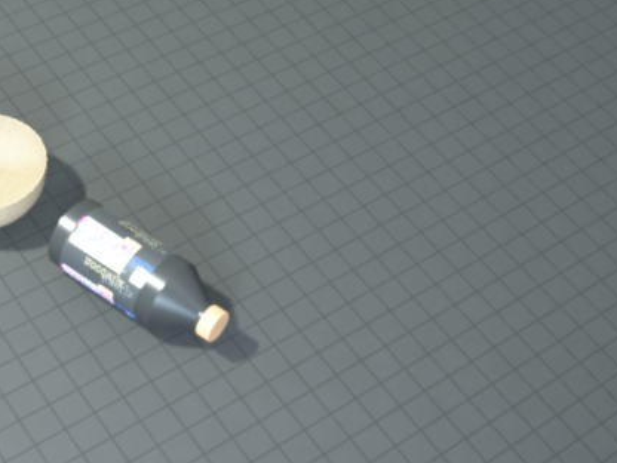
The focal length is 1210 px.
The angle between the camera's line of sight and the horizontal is 52 degrees.
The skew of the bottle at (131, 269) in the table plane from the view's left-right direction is 35 degrees.
